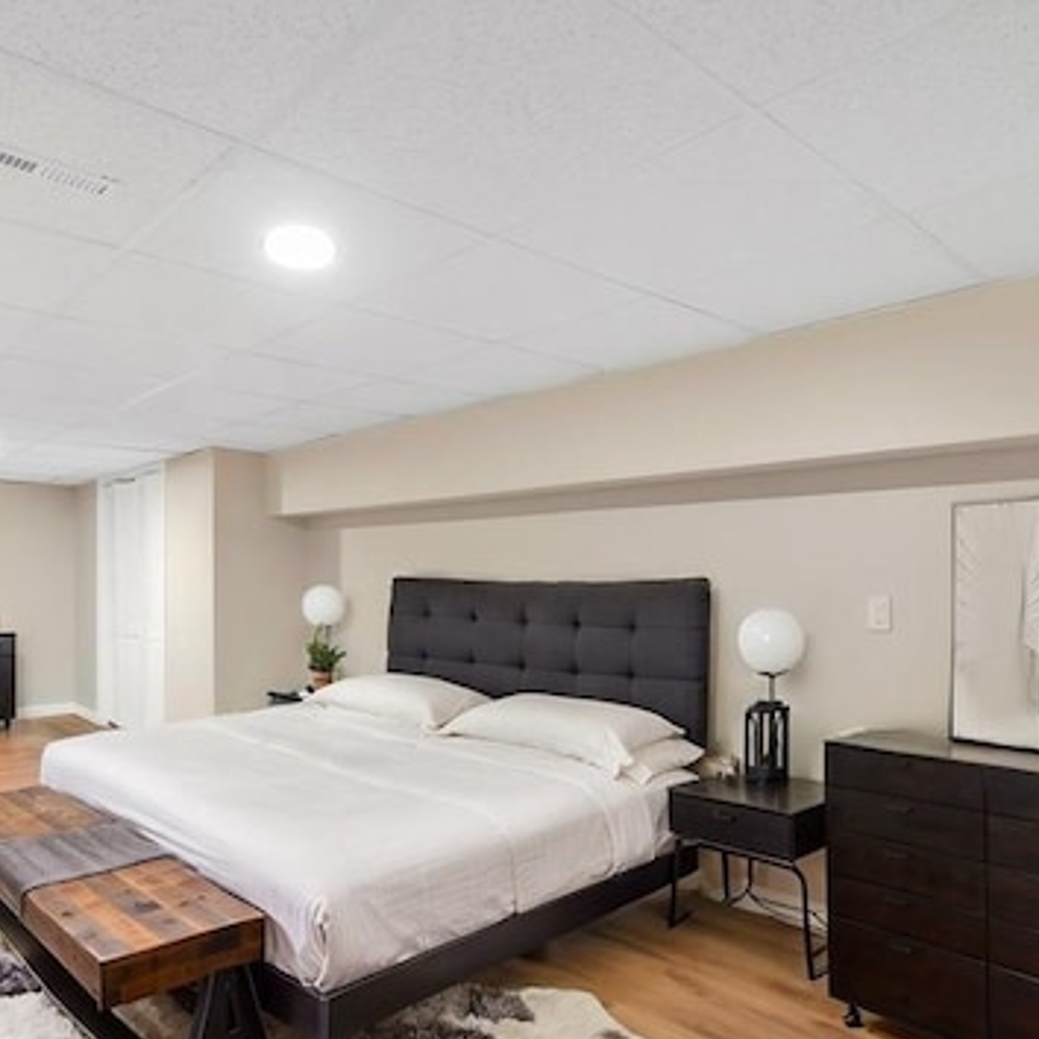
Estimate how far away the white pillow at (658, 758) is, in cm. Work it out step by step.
Opposite edges: (623, 778), (703, 748)
True size ≈ 33.8 cm
Apparent size = √((703 − 623)² + (778 − 748)²) = 85 px
Focal length ≈ 840 px
Depth = focal length × true size ÷ apparent size = 840 × 33.8 ÷ 85 = 334.0 cm
